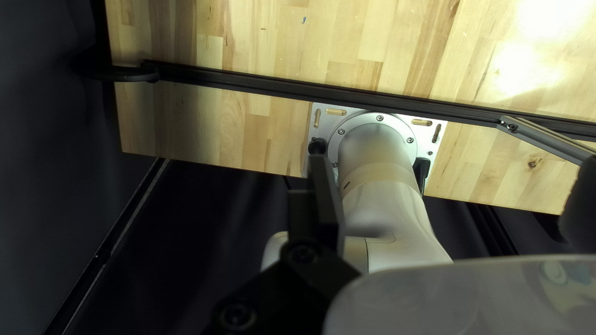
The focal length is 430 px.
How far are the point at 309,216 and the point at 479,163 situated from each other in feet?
1.886

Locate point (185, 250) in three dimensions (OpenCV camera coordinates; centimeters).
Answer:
(-21.9, 16.1, 81.5)

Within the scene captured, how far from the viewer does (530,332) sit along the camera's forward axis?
0.066 metres

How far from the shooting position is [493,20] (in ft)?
1.735

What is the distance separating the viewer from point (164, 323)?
70.5cm

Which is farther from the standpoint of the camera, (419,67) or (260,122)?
(260,122)

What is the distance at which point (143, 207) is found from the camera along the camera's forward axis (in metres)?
0.869

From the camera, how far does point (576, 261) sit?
0.264 feet

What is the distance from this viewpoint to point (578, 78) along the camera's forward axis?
561mm

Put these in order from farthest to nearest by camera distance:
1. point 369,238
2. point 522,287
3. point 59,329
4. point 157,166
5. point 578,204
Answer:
point 157,166
point 59,329
point 369,238
point 578,204
point 522,287

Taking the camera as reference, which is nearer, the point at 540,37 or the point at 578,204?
the point at 578,204

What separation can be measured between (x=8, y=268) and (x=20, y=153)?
151mm

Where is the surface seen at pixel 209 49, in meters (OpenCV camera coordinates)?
(-0.119, -0.158, 0.567)

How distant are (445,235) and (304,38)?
1.702 ft

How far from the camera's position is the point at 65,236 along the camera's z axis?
0.653 m

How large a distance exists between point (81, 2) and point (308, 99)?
36.3cm

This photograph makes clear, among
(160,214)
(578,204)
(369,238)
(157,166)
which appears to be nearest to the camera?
(578,204)

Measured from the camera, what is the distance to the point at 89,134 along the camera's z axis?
68.3 cm

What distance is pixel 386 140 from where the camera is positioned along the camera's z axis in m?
0.527

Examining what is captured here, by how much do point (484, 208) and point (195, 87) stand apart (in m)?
0.658

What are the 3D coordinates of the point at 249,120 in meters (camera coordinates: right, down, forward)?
(-0.072, -0.068, 0.621)

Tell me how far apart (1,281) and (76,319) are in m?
0.188

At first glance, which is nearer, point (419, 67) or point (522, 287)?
point (522, 287)
